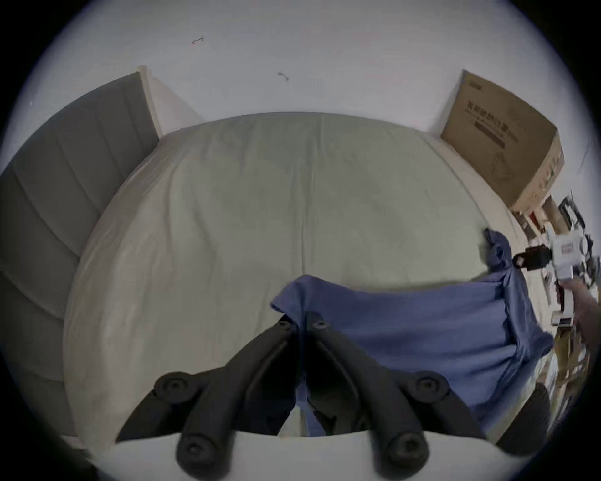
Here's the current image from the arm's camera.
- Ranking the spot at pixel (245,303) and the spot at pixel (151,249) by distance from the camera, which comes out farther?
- the spot at pixel (151,249)
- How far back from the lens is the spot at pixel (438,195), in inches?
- ~13.5 inches
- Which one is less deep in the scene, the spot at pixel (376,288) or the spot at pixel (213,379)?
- the spot at pixel (213,379)
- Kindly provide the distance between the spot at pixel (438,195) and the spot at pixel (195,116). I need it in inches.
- ~37.2 inches
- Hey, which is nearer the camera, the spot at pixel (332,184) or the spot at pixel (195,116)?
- the spot at pixel (332,184)
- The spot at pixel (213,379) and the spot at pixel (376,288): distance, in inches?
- ~8.3 inches
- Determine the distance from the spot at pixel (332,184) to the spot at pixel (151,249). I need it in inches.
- ~13.8 inches
